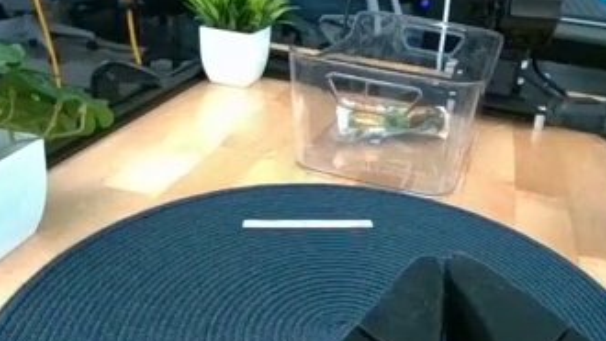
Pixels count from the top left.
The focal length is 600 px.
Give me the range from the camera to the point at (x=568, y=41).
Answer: The point at (x=568, y=41) is at a depth of 0.964 metres.
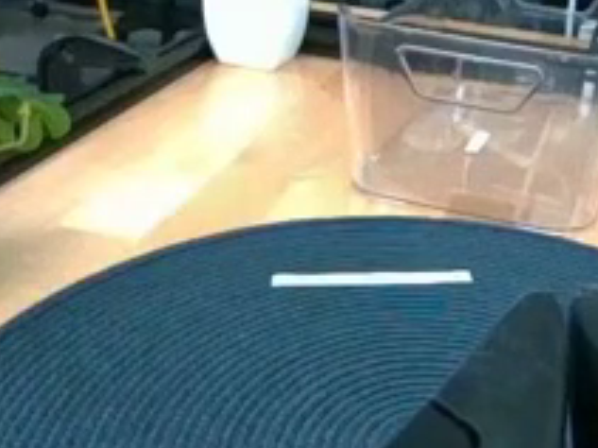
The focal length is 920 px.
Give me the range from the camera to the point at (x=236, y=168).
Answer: The point at (x=236, y=168) is at a depth of 0.576 metres.
